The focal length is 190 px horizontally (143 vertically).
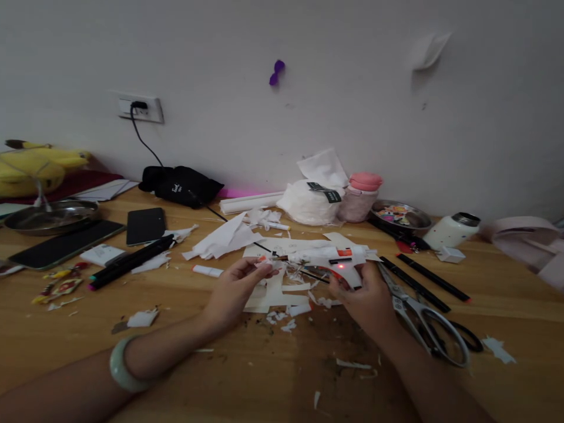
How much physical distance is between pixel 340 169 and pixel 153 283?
1.838ft

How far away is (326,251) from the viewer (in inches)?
9.50

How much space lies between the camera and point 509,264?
452mm

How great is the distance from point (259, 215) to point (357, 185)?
0.281 m

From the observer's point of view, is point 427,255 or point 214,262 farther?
point 427,255

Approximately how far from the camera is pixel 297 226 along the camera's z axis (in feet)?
1.650

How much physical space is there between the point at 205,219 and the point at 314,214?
293 millimetres

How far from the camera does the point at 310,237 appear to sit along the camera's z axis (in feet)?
1.523

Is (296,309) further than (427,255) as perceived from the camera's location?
No

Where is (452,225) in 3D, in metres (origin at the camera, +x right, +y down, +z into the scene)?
(0.406, 0.044, 0.431)

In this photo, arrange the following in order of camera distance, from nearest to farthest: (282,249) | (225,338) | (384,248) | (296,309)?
(225,338), (296,309), (282,249), (384,248)

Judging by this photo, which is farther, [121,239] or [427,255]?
[427,255]

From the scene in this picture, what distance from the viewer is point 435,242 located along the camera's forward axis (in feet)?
1.512

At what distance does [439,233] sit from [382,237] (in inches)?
5.05

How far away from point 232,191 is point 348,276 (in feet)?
1.605

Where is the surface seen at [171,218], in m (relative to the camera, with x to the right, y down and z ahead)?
(-0.276, 0.023, 0.475)

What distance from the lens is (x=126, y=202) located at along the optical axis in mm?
522

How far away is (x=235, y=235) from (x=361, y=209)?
0.343 m

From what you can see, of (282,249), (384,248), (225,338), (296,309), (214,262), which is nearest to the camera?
(225,338)

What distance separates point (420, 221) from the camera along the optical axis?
1.859 ft

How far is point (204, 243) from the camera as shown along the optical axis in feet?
1.257

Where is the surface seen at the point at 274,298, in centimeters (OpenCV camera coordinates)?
(-1.2, 19.0, 30.9)

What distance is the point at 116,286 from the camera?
31.2cm
